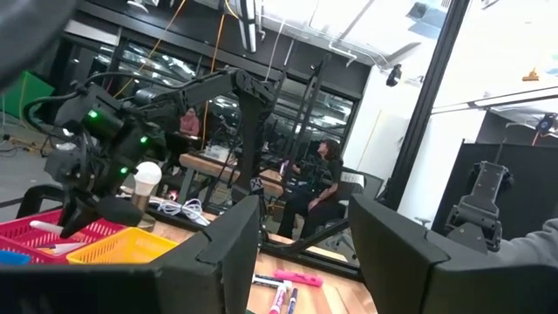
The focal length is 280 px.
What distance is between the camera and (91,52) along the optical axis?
4075 mm

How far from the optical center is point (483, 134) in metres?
3.694

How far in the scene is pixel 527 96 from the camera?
2.924m

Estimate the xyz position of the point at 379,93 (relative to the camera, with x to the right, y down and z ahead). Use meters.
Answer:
(1.486, -0.994, 4.240)

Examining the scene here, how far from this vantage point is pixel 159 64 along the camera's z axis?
13.682 ft

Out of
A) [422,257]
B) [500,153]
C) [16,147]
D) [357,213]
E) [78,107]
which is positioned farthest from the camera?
[16,147]

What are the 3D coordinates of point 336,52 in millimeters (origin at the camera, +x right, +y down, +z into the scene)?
(881, -1707, 4493)

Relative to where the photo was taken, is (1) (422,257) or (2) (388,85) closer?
(1) (422,257)

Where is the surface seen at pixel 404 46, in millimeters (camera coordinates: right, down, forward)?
(1707, -1568, 3889)

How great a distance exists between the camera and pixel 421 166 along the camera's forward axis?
3.765 m

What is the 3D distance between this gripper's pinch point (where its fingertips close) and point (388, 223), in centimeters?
3.7

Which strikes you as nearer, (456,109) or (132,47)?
(456,109)

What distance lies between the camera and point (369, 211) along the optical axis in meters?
0.089

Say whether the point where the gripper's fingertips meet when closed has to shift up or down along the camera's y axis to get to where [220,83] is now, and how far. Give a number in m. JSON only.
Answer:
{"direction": "up", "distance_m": 0.174}

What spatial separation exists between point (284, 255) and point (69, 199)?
0.508 m

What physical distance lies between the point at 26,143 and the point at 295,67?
3.735 metres

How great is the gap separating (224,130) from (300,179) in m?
0.979

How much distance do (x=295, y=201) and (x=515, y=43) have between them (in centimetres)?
293.0

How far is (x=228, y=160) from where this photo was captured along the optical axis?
230.0 centimetres

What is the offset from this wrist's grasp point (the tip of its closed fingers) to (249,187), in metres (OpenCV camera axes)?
(-0.088, 0.051, 0.602)

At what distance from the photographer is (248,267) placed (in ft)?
0.276

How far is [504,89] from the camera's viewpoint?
3.237m

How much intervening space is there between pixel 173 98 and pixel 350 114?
4256mm

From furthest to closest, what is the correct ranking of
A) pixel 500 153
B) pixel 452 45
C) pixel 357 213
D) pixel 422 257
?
pixel 500 153 > pixel 452 45 > pixel 357 213 > pixel 422 257

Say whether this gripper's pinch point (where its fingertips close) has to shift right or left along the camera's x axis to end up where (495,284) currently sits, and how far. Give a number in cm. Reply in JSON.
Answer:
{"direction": "right", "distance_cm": 2.4}

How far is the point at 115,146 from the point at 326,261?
24.13 inches

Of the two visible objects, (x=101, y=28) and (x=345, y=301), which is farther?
(x=101, y=28)
